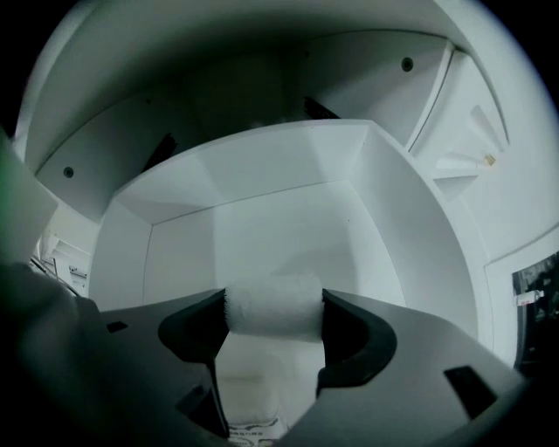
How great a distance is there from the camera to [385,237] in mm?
109

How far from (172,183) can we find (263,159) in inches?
3.81

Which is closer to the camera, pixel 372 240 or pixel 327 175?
pixel 372 240

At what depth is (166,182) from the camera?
0.11 meters

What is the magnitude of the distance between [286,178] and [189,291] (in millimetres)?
152

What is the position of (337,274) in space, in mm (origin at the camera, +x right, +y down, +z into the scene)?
(51, 43, 107)

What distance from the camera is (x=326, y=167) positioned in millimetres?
131

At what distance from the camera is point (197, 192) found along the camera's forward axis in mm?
127

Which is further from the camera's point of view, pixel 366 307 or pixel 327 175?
pixel 327 175

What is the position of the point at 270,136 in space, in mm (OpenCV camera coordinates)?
(-7, -76, 101)

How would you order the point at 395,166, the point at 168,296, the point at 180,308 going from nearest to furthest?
the point at 180,308
the point at 395,166
the point at 168,296

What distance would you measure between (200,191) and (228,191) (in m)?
0.03

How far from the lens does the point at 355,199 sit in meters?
0.14

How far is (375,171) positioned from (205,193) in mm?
177

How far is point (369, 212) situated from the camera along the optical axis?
12.6cm

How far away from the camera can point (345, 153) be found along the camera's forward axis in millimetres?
121

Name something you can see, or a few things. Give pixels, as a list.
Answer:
- small white fuzzy roll (273,306)

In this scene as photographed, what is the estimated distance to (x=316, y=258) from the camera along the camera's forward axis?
11.4 cm
